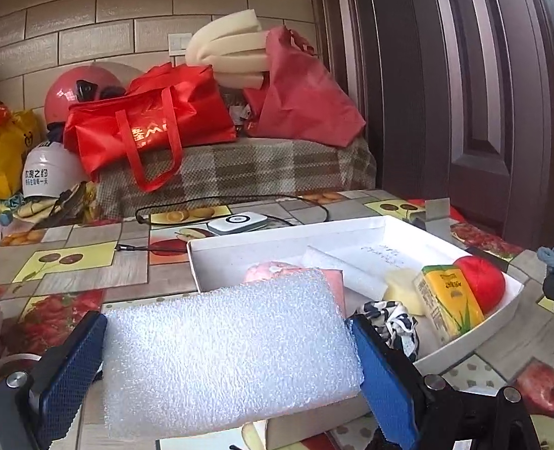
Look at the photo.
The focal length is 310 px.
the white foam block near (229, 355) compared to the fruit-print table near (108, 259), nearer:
white foam block
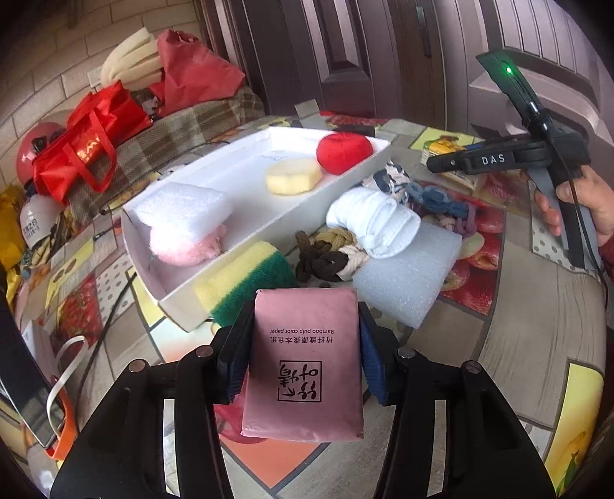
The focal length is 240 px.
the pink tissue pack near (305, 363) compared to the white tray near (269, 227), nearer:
pink tissue pack
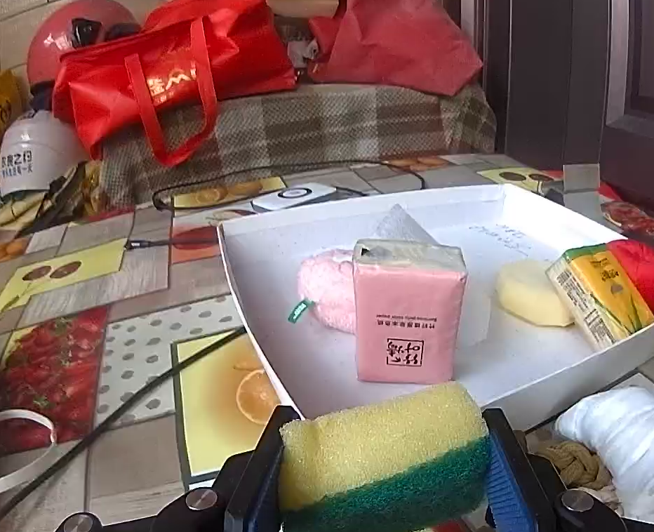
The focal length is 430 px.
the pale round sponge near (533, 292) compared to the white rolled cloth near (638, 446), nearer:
white rolled cloth
